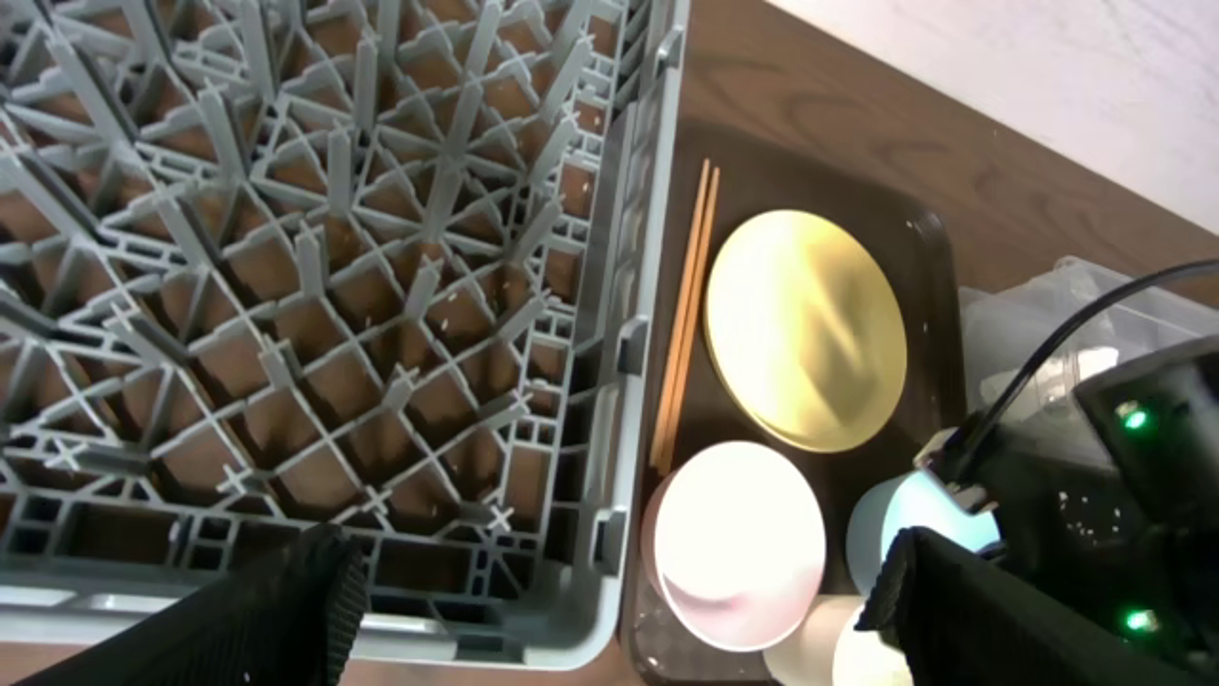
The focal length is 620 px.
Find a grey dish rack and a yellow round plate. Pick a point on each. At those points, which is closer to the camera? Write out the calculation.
Grey dish rack: at (336, 189), depth ≈ 32.7 cm
Yellow round plate: at (806, 332), depth ≈ 48.1 cm
Depths: 32.7 < 48.1
Closer: grey dish rack
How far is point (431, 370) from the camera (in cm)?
35.0
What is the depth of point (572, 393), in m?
0.375
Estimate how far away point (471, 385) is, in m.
0.360
